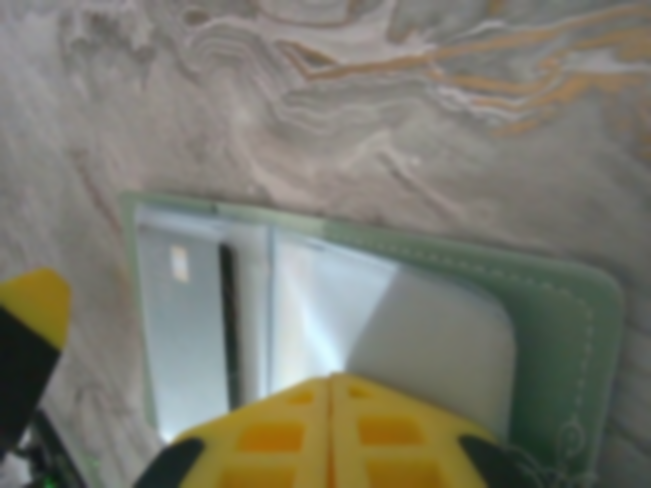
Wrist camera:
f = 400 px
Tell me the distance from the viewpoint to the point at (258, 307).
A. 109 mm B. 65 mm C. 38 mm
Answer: A.
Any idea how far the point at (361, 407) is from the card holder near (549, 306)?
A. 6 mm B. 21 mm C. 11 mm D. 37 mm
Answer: D.
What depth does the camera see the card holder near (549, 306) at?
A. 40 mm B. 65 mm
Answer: B.
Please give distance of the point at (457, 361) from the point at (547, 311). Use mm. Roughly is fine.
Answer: 19 mm.
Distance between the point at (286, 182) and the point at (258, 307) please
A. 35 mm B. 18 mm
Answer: A.
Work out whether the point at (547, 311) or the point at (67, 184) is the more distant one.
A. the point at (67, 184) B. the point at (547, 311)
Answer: A.
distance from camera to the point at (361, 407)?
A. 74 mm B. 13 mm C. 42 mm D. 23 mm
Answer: A.
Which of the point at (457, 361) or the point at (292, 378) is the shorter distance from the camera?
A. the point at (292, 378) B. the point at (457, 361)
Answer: B.
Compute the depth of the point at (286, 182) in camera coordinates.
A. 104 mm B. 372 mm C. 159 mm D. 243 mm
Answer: A.
